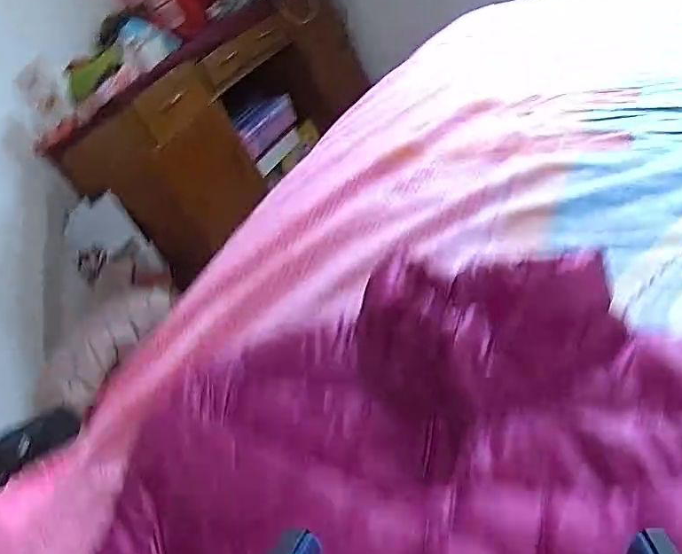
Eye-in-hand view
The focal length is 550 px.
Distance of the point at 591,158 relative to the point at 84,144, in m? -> 1.520 metres
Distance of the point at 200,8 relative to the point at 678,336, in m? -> 2.121 metres
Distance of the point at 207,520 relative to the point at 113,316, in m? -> 1.446 metres
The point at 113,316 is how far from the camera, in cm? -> 162.7 centimetres
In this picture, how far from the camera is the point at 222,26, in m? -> 1.763 metres
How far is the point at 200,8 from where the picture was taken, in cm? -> 192.4 centimetres
